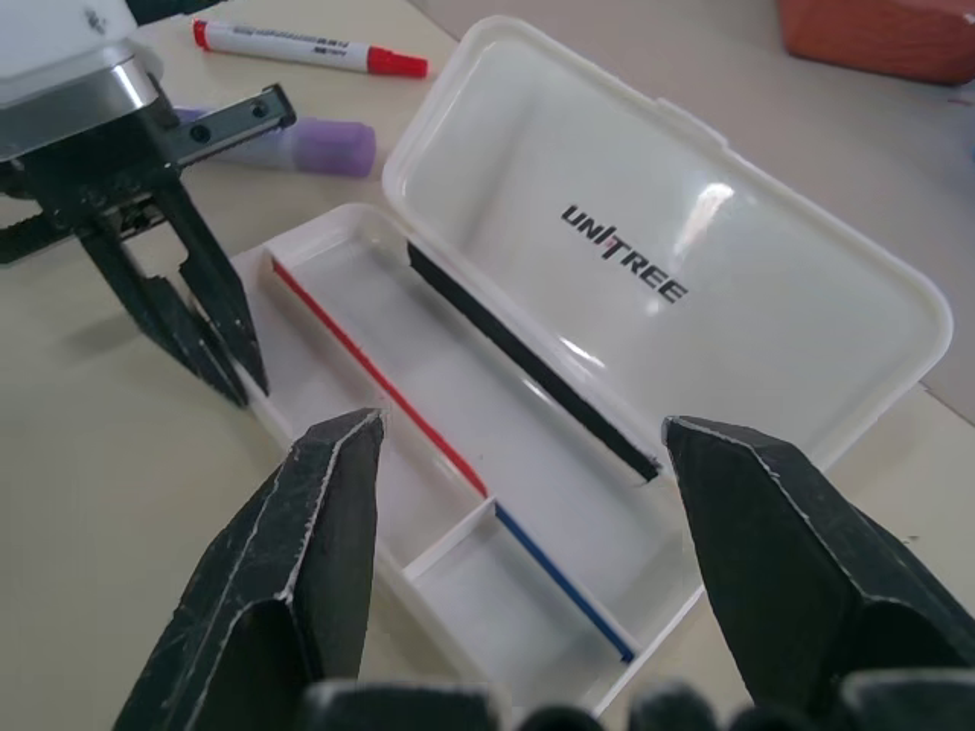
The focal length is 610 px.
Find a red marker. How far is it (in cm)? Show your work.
Position in the image: (215, 37)
Edges: (194, 33), (427, 66)
Size in the image = √((427 − 194)² + (66 − 33)²) = 235 px
Actual size ≈ 12.8 cm
Depth = focal length × actual size ÷ size in the image = 610 × 12.8 ÷ 235 = 33.2 cm
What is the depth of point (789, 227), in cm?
18.4
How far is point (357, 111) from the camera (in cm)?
31.2
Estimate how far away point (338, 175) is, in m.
0.283
